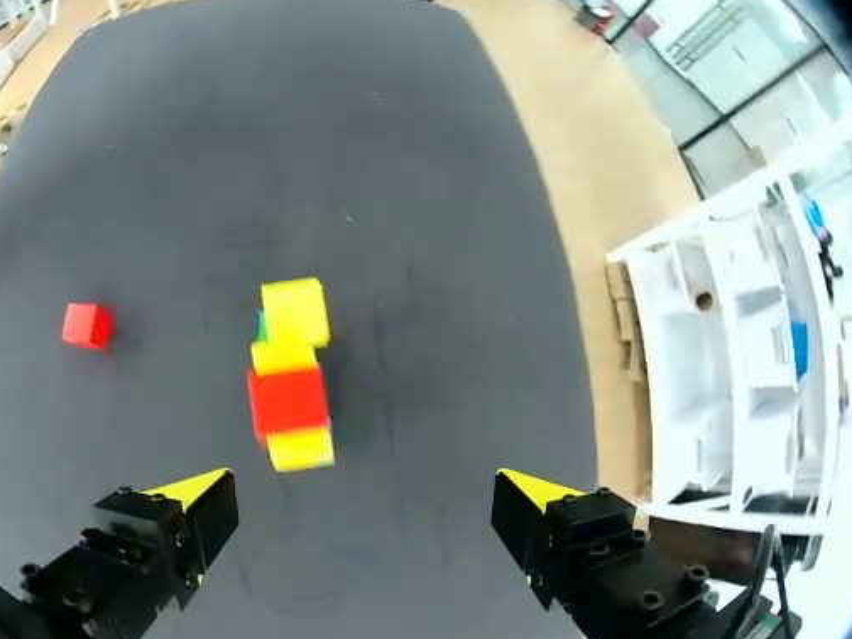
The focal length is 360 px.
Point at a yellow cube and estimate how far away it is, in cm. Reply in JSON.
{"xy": [293, 303], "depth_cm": 17.6}
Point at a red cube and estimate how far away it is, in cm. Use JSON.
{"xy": [90, 323], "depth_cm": 20.0}
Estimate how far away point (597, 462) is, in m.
0.298
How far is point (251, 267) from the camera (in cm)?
26.2
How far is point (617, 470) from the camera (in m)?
1.100
